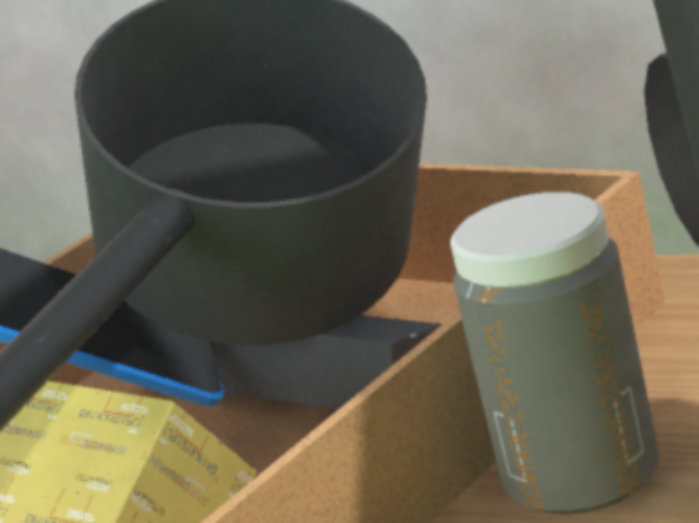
The point at <47, 31> is at a depth of 130.9 cm.
In camera coordinates, the point at <690, 219> has a depth of 69.0 cm.
Of the two, the pot near <232, 134> and the jar near <555, 351>, the farther is the pot.
